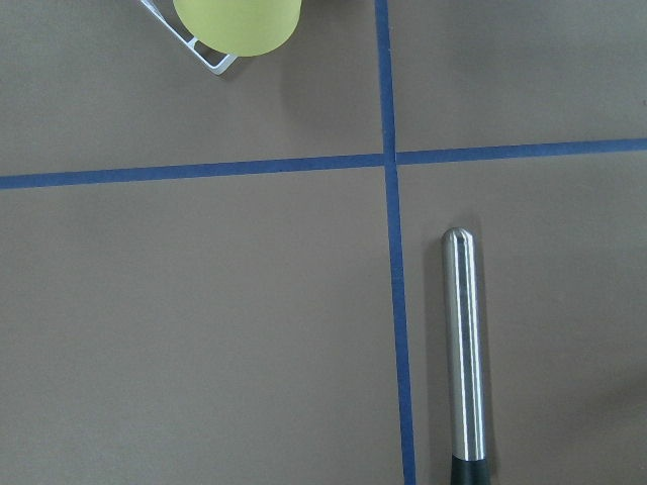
In this photo, does the point at 25,237 lie less than 820 mm from the point the shot was taken from? Reply YES or NO.
Answer: YES.
How far off is the point at 595,325 from whoever took this picture in millimeters?
Answer: In camera coordinates, the point at 595,325 has a depth of 372 mm.
Estimate the distance between the camera and the point at 431,360. (in millimeters)
Answer: The camera depth at the point at 431,360 is 369 mm.
does the camera sit more than 790 mm from the point at 221,394
Reply YES or NO.
Answer: NO.
